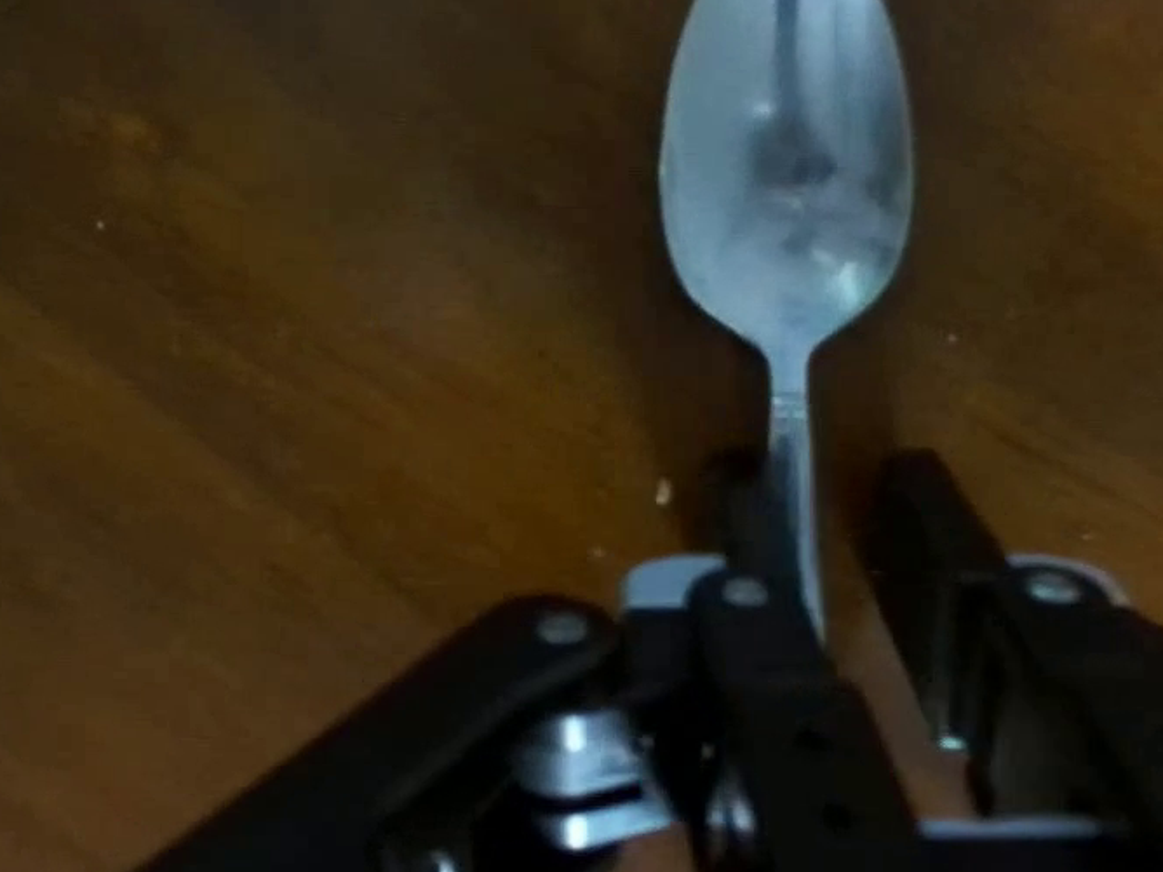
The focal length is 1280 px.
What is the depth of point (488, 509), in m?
0.175
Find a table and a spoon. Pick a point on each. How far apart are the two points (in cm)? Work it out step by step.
Table: at (256, 375), depth ≈ 17.6 cm
Spoon: at (789, 136), depth ≈ 16.5 cm
Gap across the image ≈ 7.8 cm
Depth gap = 17.6 - 16.5 = 1.1 cm
Straight-line distance = √(gap across the image² + depth gap²) = √(7.8² + 1.1²) = 7.9 cm
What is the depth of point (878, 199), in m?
0.166
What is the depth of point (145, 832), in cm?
17.1
